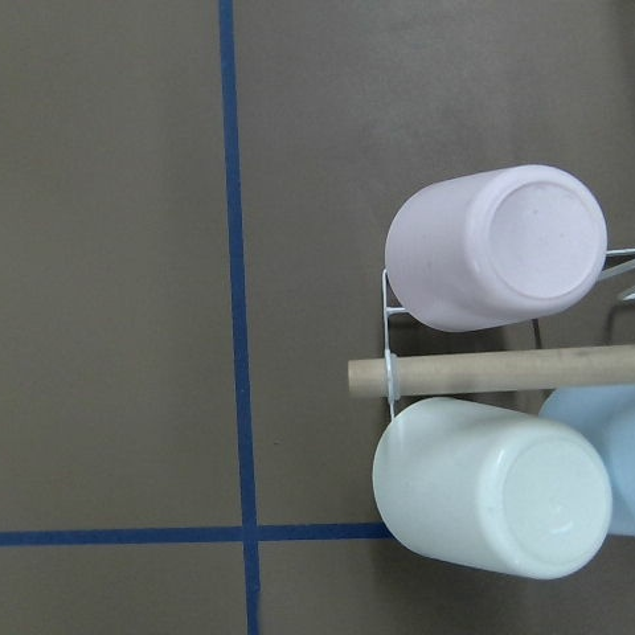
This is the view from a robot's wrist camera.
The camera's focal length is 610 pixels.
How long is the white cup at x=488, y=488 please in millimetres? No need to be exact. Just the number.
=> 103
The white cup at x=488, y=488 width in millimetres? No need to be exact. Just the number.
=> 60
